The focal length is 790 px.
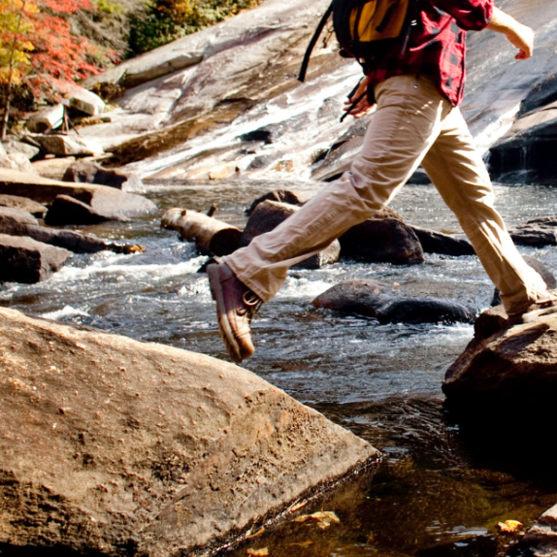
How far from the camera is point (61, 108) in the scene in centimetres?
2373

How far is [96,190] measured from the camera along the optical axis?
11682 mm

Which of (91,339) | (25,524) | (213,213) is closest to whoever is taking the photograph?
(25,524)

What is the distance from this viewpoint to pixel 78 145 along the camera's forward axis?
66.1 feet

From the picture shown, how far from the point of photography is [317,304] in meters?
6.09

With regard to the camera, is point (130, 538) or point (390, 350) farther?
point (390, 350)

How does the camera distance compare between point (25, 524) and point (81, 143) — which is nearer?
point (25, 524)

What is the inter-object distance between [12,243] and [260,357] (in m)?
3.63

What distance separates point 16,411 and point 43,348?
9.7 inches

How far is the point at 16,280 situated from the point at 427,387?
15.2ft

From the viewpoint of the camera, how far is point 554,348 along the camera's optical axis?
11.2 feet

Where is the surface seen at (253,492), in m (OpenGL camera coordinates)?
(-0.08, -0.71, -2.76)

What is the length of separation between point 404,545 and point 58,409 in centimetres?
118

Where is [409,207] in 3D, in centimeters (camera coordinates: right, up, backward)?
(205, 111, -1214)

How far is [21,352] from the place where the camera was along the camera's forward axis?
2674 millimetres

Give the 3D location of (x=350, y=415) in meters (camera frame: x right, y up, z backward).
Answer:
(0.34, -0.64, -3.78)

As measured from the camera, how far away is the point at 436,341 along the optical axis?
504cm

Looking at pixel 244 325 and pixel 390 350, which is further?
pixel 390 350

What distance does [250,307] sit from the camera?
10.7ft

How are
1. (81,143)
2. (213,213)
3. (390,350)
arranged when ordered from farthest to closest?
(81,143), (213,213), (390,350)

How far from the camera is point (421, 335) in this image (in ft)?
17.0

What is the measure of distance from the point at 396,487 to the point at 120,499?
1.06m

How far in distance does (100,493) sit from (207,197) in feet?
38.9
